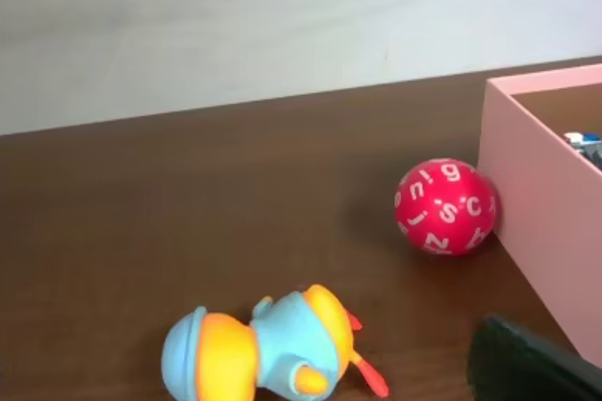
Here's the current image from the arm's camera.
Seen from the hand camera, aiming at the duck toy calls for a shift down.
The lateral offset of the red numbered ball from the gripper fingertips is 0.133 m right.
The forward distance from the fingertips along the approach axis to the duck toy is 0.112 m.
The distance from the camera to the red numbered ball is 0.318 m.
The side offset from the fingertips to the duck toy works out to 0.026 m right.
